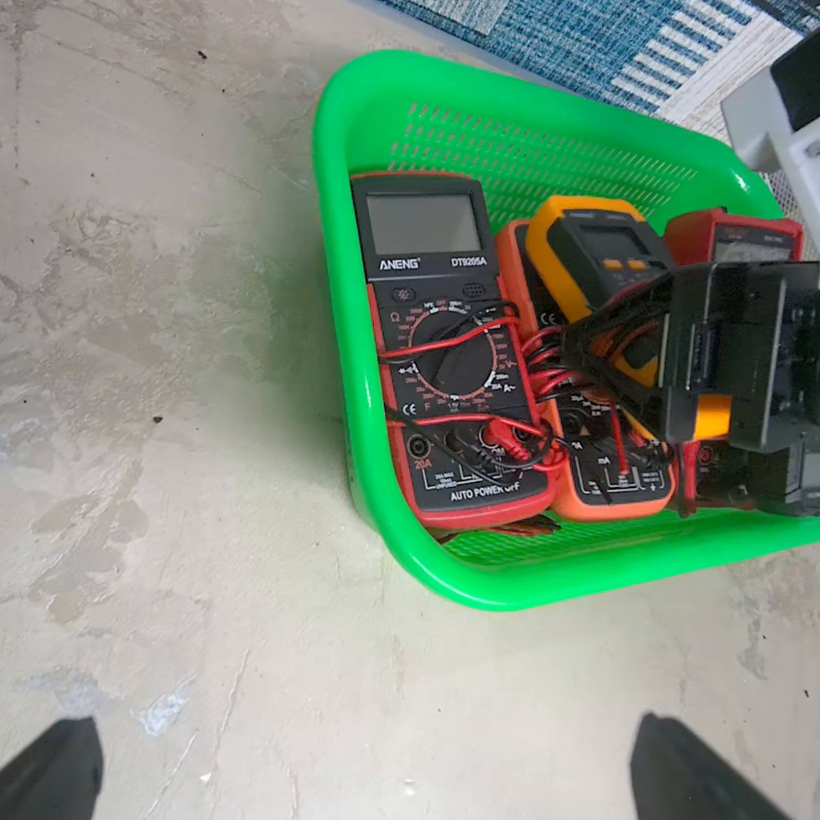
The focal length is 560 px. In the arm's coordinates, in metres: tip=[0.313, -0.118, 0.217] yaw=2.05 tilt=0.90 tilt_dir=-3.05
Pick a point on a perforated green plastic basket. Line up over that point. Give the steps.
Perforated green plastic basket: pixel (409, 111)
Where the gripper would land: (185, 680)
Offset right in the image ≈ 0.074 m
Offset up in the image ≈ 0.269 m
Image right, in the arm's axes = (cos(yaw), sin(yaw)) = (cos(2.05), sin(2.05)) = (-0.461, 0.887)
Image up, in the arm's axes = (-sin(yaw), cos(yaw)) = (-0.887, -0.461)
Move = offset right × image right + offset up × image up = 0.074 × (-0.461, 0.887) + 0.269 × (-0.887, -0.461) = (-0.273, -0.058) m
Goal = tip + move = (0.313, -0.118) + (-0.273, -0.058) = (0.040, -0.176) m
Length of the move = √((-0.273)² + (-0.058)²) = 0.279 m
Lined up already (within 0.02 m)? 0.279 ≥ 0.02, so no
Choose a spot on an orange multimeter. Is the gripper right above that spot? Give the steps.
Orange multimeter: pixel (610, 485)
Where the gripper would land: (185, 680)
Offset right in the image ≈ 0.196 m
Offset up in the image ≈ 0.090 m
Image right, in the arm's axes = (cos(yaw), sin(yaw)) = (cos(2.05), sin(2.05)) = (-0.461, 0.887)
Image up, in the arm's axes = (-sin(yaw), cos(yaw)) = (-0.887, -0.461)
Move = offset right × image right + offset up × image up = 0.196 × (-0.461, 0.887) + 0.090 × (-0.887, -0.461) = (-0.170, 0.132) m
Goal = tip + move = (0.313, -0.118) + (-0.170, 0.132) = (0.143, 0.014) m
Length of the move = √((-0.170)² + 0.132²) = 0.215 m
Lined up (within 0.02 m)? 0.215 ≥ 0.02, so no
